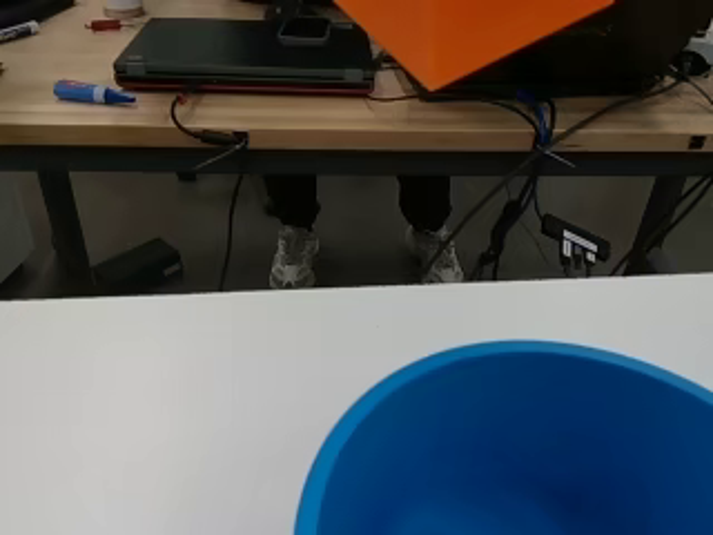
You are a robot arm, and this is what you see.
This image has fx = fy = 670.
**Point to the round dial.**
The camera can't see the round dial from here.

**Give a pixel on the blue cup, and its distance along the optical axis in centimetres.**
[522, 444], 28.6 cm

